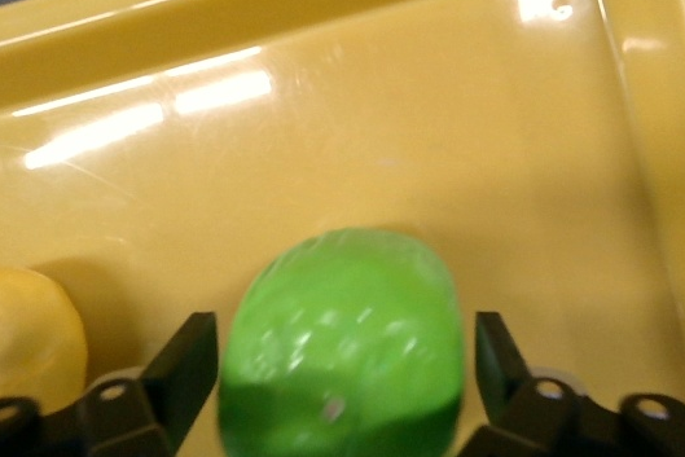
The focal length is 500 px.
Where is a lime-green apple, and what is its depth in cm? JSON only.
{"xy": [339, 370], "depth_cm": 12.0}
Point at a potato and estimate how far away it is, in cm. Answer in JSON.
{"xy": [4, 332], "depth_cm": 14.4}
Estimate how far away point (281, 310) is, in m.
0.13
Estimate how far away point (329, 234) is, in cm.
14.8
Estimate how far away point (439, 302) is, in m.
0.13
